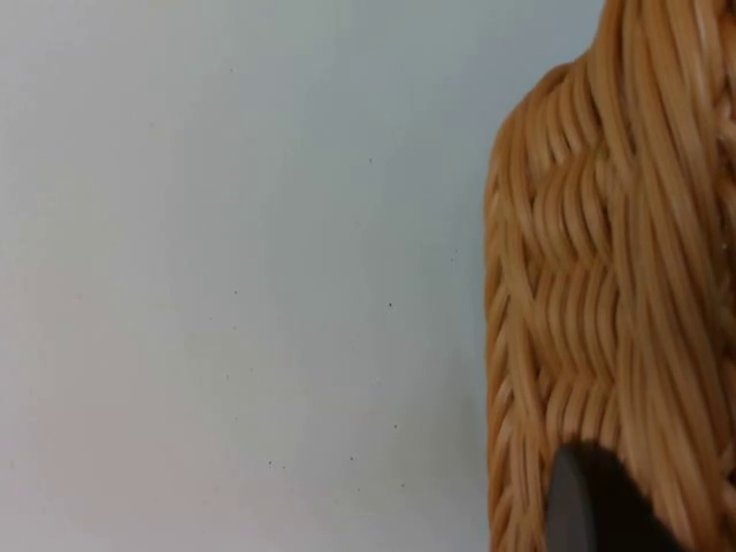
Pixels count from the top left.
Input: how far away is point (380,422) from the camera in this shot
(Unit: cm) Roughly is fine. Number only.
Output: 28
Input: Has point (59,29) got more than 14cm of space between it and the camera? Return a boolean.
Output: true
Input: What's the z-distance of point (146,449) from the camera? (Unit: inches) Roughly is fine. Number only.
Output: 9
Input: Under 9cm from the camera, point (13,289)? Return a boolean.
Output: false
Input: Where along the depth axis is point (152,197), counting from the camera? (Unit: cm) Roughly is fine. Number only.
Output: 24
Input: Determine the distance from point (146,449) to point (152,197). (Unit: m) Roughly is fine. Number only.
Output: 0.08
